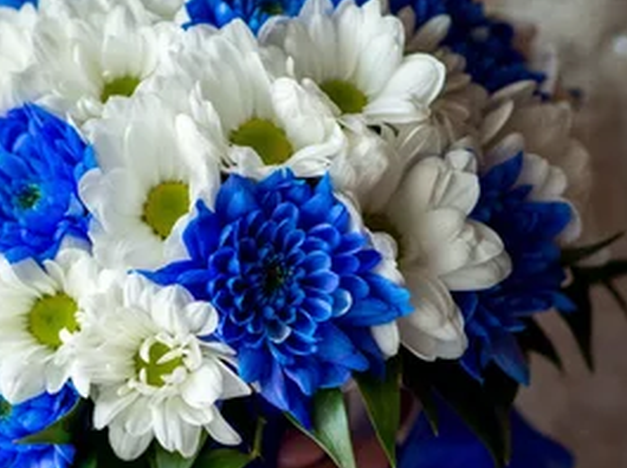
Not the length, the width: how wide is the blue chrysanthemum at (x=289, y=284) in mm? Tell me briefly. I'd say 61 mm.
